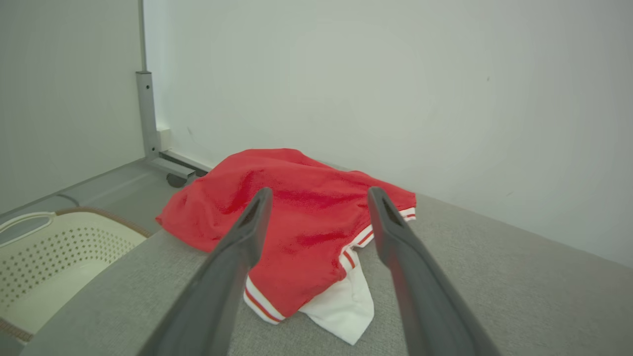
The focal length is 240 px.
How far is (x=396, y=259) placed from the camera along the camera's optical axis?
0.076 metres

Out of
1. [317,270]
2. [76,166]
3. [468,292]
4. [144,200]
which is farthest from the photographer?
[144,200]

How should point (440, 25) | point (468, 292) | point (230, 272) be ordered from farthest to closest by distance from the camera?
point (440, 25) > point (468, 292) > point (230, 272)

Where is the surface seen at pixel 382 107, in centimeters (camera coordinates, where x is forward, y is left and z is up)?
(60.9, -16.7, 20.8)

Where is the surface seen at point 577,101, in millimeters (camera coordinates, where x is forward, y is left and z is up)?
(476, -551, 185)

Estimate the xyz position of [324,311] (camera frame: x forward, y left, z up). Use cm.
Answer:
(18.6, -0.6, -9.6)

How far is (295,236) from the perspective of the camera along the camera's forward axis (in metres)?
0.204

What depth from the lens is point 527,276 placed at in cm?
26.9

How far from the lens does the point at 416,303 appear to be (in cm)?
6.3

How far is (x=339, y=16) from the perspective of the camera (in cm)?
56.1

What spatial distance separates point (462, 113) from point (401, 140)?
149mm

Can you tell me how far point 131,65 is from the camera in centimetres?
73.1

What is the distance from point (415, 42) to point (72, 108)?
893 millimetres

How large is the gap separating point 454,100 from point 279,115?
0.461 meters

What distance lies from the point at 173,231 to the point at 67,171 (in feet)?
2.359

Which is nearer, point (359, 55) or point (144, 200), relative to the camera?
point (359, 55)

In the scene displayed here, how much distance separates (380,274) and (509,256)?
0.190m

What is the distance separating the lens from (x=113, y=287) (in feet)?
0.635

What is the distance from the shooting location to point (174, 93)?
0.806 m

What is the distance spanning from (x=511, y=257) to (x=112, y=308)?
423 mm

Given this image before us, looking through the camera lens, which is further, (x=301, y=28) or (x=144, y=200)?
(x=144, y=200)

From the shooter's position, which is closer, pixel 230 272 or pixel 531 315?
pixel 230 272

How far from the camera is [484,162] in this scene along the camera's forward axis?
583 mm
